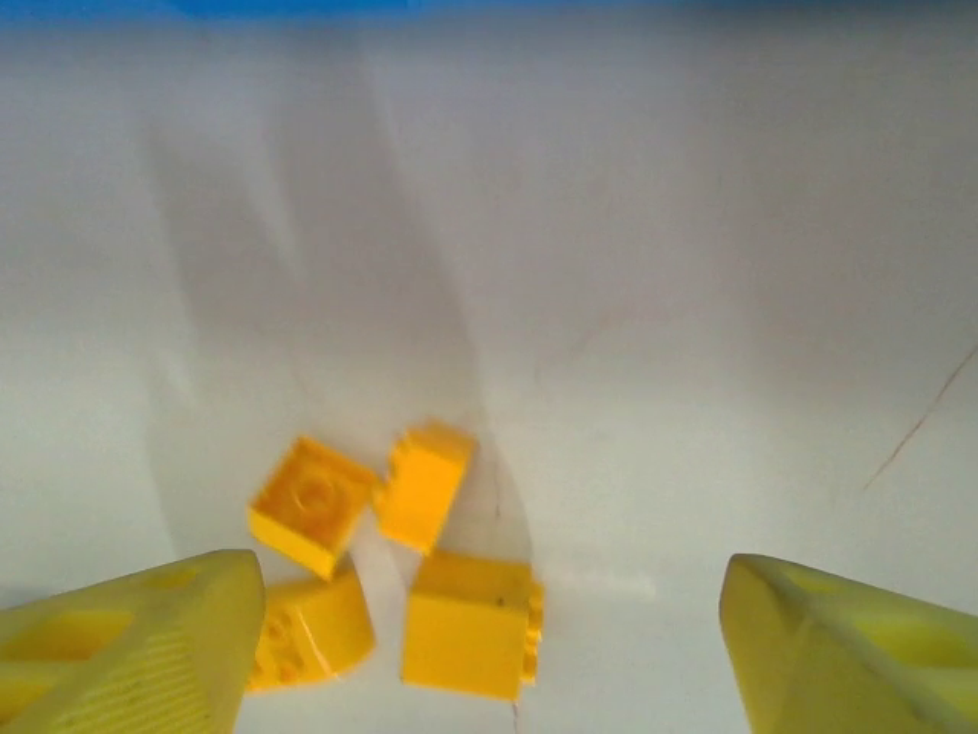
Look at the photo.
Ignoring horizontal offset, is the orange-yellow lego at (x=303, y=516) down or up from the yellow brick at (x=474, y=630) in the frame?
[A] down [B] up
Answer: B
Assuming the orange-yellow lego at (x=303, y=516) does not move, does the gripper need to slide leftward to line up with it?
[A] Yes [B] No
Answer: A
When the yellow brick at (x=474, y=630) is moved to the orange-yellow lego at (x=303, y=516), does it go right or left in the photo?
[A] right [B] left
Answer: B
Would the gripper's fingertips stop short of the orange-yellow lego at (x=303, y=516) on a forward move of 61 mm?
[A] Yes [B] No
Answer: A
